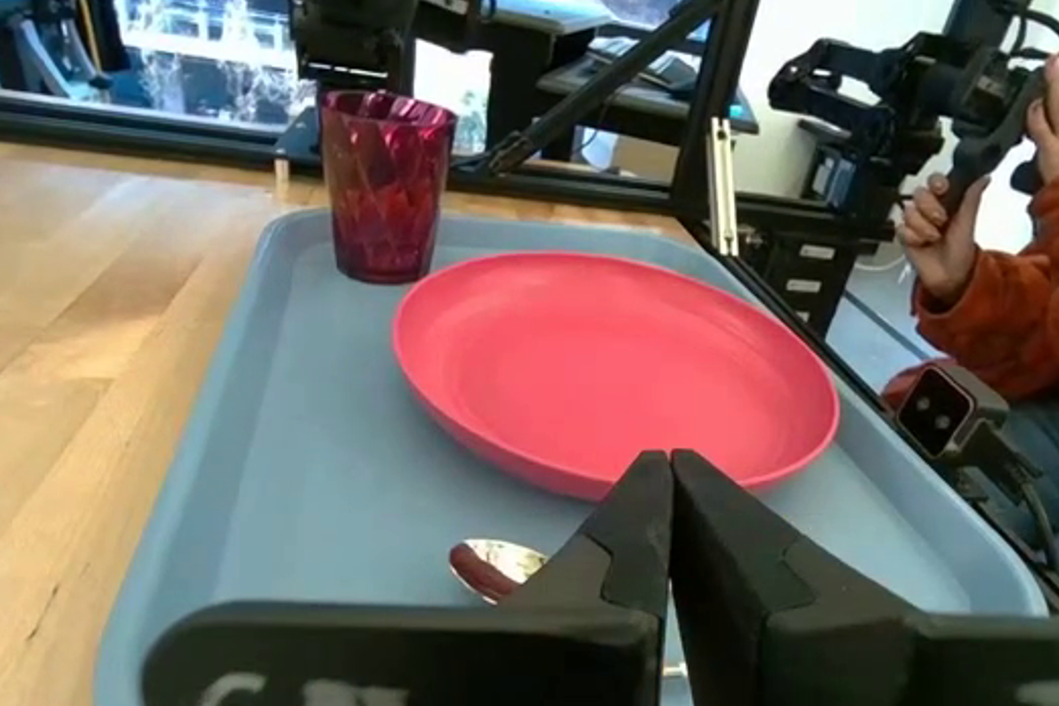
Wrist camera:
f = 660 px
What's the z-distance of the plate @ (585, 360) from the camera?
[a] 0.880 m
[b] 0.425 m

b

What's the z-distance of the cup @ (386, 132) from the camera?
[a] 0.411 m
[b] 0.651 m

a

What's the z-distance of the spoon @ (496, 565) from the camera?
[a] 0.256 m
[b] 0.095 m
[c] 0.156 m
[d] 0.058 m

a

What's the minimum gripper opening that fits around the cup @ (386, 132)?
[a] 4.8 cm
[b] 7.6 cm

b

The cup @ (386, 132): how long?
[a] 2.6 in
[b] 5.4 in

b

